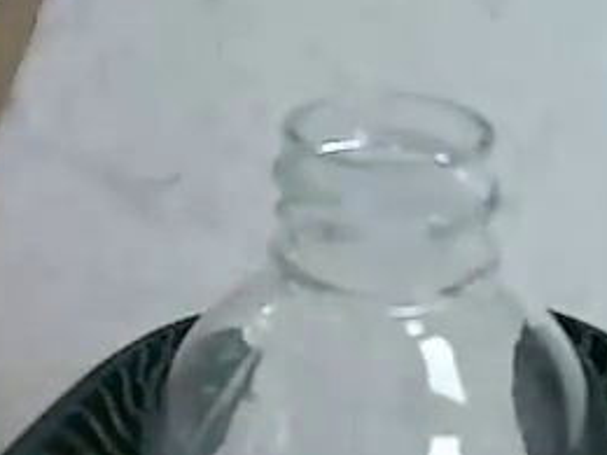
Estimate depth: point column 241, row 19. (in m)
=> Roughly 0.276 m from the viewpoint.
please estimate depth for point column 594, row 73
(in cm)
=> Approximately 27.2 cm.
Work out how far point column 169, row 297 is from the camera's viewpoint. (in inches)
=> It's 9.1 in away.
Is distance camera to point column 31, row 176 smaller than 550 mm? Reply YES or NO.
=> YES
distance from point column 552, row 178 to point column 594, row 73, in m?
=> About 0.039 m.
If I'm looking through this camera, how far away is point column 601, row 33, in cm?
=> Close to 28.0 cm.
